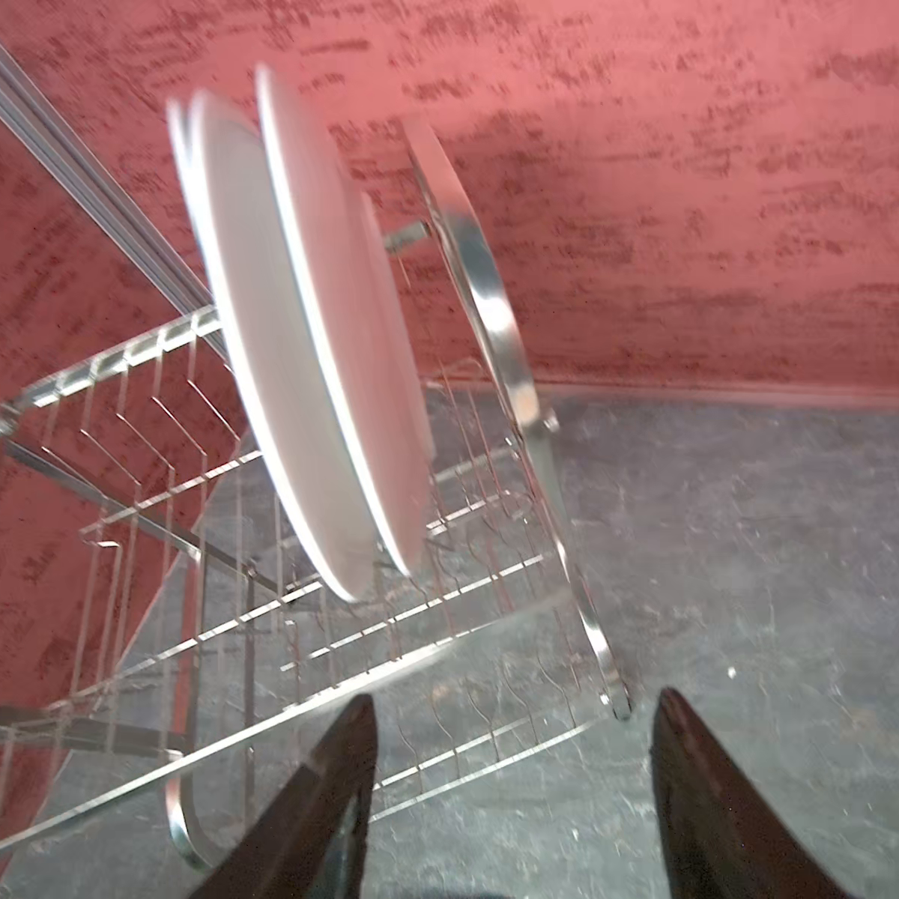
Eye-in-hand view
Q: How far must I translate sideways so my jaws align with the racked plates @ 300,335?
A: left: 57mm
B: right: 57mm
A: A
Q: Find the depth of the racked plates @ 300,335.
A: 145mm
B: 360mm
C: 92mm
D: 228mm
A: A
